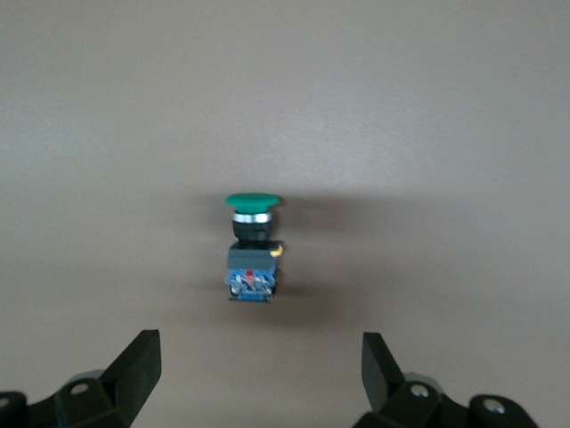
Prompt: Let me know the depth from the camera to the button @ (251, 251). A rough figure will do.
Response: approx. 25 cm

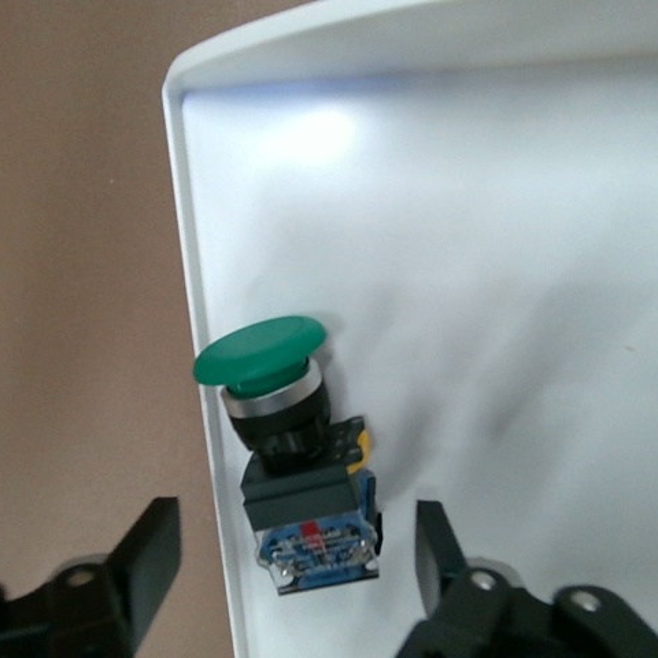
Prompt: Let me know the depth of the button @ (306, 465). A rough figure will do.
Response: approx. 16 cm

